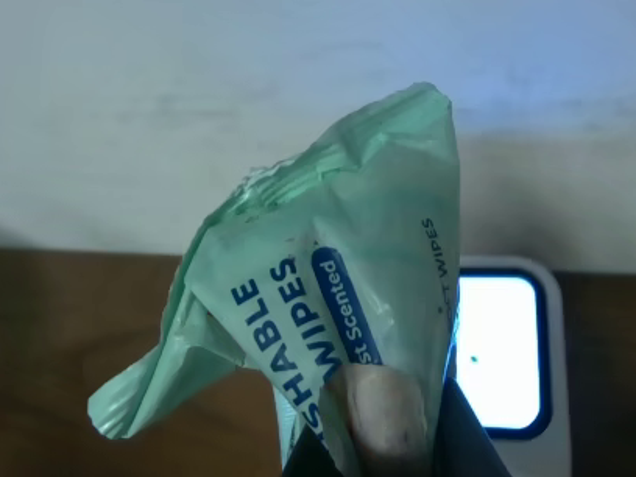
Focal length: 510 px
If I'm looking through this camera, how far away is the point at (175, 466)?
12.8 inches.
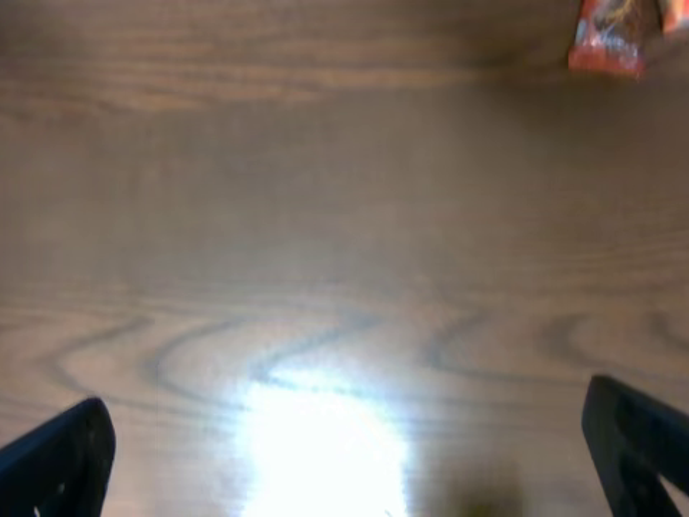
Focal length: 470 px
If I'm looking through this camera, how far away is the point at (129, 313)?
15.7 inches.
